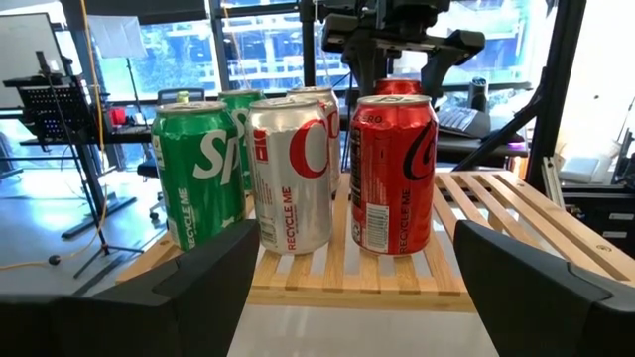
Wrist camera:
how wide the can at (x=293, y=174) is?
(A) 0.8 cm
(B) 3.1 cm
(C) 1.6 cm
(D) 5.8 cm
D
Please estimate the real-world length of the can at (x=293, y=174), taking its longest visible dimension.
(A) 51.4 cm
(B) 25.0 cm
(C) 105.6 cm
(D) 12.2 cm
D
